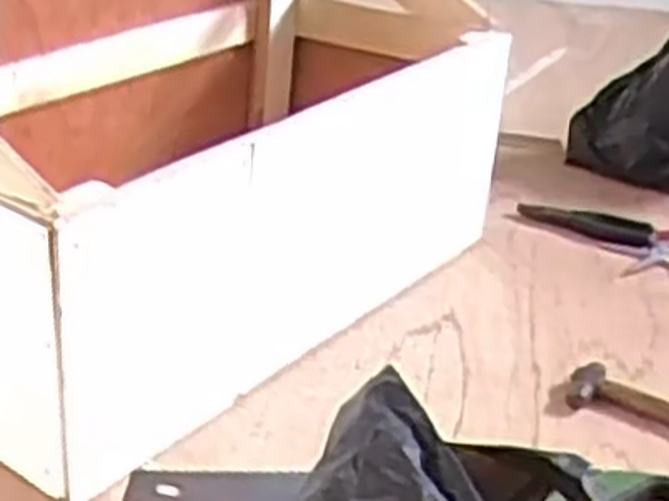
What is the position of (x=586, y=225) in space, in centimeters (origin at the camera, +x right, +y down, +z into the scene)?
(26.4, -2.6, 117.4)

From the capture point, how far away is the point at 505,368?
92.7 centimetres

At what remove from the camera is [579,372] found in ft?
3.06

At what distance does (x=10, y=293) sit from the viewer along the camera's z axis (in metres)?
0.70

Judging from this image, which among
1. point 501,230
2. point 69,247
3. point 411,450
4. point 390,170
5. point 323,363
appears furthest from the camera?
point 501,230

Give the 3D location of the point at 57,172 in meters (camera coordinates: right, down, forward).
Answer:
(-0.261, -0.074, 1.005)

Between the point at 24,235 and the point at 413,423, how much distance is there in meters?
0.27

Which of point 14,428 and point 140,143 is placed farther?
point 140,143

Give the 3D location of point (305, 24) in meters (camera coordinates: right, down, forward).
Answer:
(-0.032, -0.246, 1.186)

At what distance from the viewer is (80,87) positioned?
1006 mm

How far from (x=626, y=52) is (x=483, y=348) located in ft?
3.36

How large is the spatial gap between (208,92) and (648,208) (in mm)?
498

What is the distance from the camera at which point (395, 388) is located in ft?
2.06

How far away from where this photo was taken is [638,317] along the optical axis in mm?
1053

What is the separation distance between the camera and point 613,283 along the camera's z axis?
1110mm

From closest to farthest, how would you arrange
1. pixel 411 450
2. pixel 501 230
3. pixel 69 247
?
pixel 411 450 < pixel 69 247 < pixel 501 230

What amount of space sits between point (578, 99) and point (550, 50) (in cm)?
20.4

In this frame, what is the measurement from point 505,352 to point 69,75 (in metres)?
0.46

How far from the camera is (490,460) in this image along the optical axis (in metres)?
0.68

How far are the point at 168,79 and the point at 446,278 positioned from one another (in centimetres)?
33.7

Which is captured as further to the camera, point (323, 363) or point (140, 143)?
point (140, 143)

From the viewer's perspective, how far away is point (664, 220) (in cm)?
120.5

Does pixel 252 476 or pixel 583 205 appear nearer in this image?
pixel 252 476
